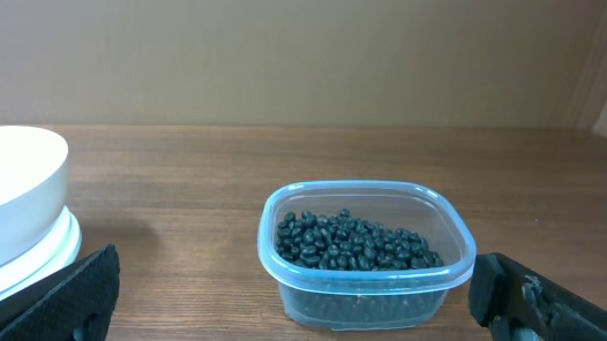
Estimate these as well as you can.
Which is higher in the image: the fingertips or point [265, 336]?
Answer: The fingertips.
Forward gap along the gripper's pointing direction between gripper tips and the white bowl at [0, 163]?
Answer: 24.4 cm.
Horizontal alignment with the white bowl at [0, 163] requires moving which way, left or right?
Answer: Left.
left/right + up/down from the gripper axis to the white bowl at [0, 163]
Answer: 29.6 cm left; 10.6 cm down.
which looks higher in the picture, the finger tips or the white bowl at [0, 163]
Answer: The white bowl at [0, 163].
